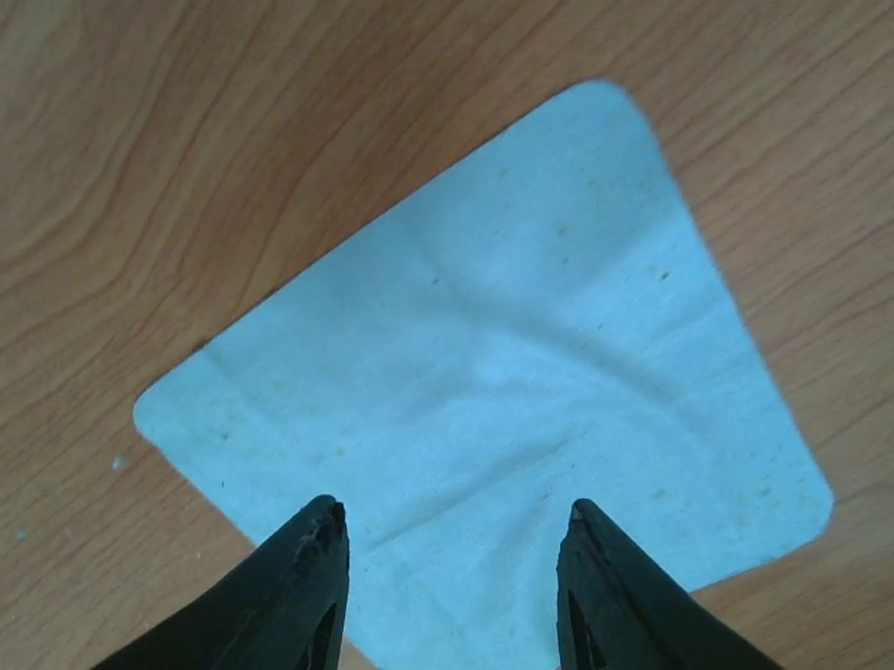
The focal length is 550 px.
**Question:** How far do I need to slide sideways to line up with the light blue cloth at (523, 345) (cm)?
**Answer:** right 1.6 cm

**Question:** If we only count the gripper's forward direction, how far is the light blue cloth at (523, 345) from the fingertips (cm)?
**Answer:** approximately 4.4 cm

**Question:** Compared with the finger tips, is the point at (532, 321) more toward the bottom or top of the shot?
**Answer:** top

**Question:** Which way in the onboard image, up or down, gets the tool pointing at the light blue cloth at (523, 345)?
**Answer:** up

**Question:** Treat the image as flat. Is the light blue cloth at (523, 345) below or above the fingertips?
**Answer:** above

